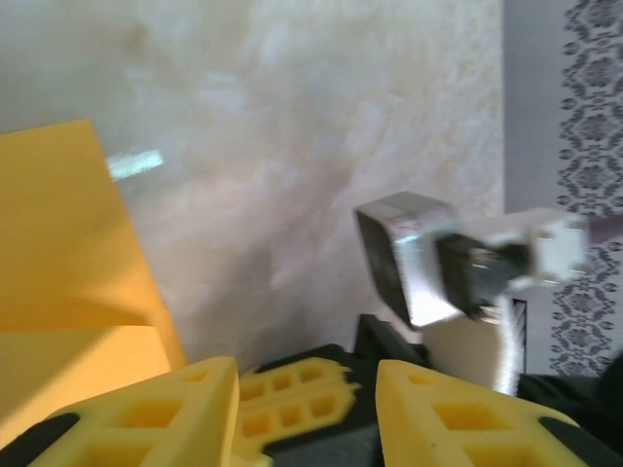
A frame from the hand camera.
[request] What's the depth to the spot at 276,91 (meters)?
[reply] 0.162
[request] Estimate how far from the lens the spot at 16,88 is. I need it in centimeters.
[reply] 9.6
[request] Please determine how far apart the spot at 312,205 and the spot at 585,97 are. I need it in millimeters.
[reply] 435
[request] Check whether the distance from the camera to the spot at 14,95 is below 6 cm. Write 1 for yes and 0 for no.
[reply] 0
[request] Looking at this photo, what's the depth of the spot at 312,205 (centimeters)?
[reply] 18.6
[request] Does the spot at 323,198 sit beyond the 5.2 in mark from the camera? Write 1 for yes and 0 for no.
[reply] 1
